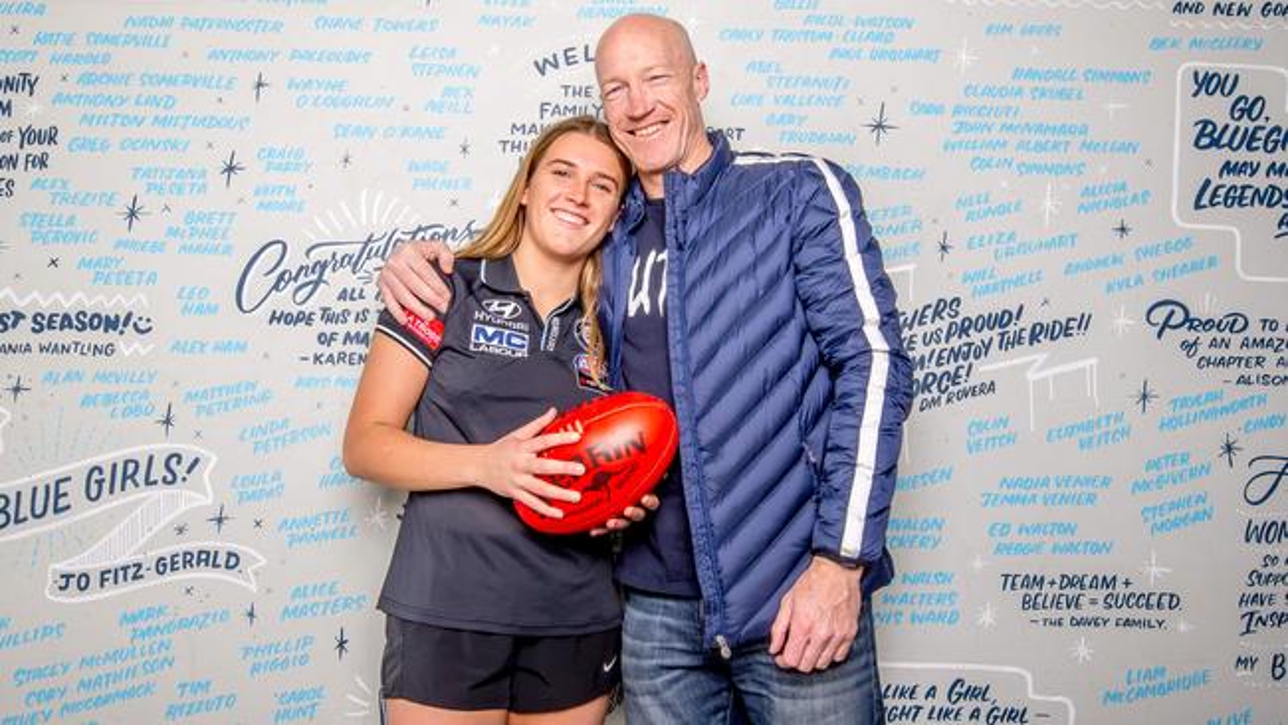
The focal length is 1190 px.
Between the navy puffer jacket at 771,377 and the navy shorts at 496,668, what's the distance? Answer in metres. -> The vector from the navy puffer jacket at 771,377 to the navy shorts at 496,668 has a length of 0.62 meters.
Compute the norm of the vector from point 993,272 to the red football at 609,458. Answer in metres. -> The 3D distance between point 993,272 and the red football at 609,458 comes to 1.07 meters.
what is distance between point 1045,349 and point 127,129
Answer in metres. -> Going straight from point 1045,349 to point 127,129 covers 1.87 meters.
Check whether the distance from the camera to the red football at 609,458 exceeds 2 meters. Answer yes or no. -> No
Tell me if point 127,129 is farther away than the navy puffer jacket. Answer yes or no. -> Yes
Compute the depth of the navy shorts in camera coordinates. Answer in metres. -> Seen from the camera, the navy shorts lies at a depth of 1.83 meters.
What's the range from the camera to point 993,272? Answer in metres. -> Point 993,272 appears at a camera distance of 2.39 meters.
